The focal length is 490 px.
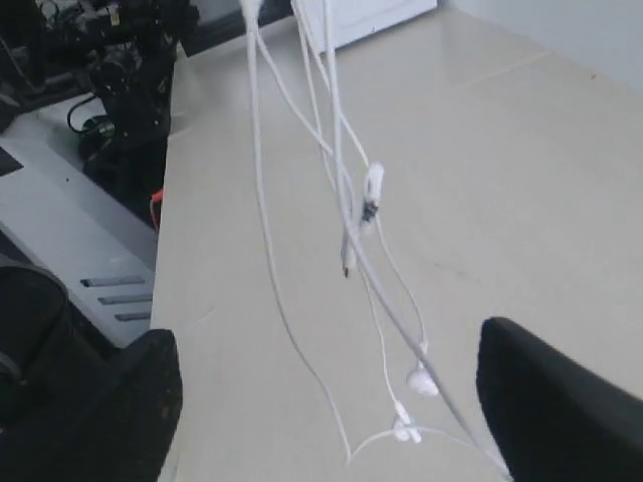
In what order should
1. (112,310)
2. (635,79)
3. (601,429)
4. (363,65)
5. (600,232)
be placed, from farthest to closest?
(112,310) → (363,65) → (635,79) → (600,232) → (601,429)

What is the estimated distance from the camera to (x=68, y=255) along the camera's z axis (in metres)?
1.357

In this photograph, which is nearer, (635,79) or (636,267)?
(636,267)

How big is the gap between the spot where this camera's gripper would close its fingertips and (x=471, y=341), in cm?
37.0

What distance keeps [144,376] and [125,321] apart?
1.536 metres

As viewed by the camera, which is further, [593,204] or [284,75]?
[284,75]

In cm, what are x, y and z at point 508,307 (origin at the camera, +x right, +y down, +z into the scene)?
(17.9, 8.2, 47.2)

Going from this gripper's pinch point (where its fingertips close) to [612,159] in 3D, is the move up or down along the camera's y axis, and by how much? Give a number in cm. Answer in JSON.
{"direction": "up", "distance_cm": 10.7}

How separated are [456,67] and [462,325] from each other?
0.580 metres

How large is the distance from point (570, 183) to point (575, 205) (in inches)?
1.57

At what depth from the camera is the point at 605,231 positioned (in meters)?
0.508

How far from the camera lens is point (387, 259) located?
56.8 cm

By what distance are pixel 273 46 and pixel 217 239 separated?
0.794 metres

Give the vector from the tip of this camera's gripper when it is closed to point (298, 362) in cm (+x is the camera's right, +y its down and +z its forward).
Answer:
(-2.3, 10.7, 37.5)

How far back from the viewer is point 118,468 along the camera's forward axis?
0.291 ft

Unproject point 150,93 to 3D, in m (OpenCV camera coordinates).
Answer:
(-0.387, -0.291, 1.135)

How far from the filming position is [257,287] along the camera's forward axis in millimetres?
600

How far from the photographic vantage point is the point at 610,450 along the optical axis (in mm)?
69

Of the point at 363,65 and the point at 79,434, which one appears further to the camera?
the point at 363,65

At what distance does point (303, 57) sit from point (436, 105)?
474mm

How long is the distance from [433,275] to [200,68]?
3.567 ft

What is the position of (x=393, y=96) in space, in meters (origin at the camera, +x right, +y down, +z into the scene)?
(0.131, -0.224, 0.889)

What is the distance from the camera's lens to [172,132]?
109.2cm

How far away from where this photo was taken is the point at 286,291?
58.0 cm

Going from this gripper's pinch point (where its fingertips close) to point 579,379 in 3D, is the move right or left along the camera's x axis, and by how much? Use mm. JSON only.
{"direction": "right", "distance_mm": 44}

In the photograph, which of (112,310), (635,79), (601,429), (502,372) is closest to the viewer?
(601,429)

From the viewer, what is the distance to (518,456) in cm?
10.1
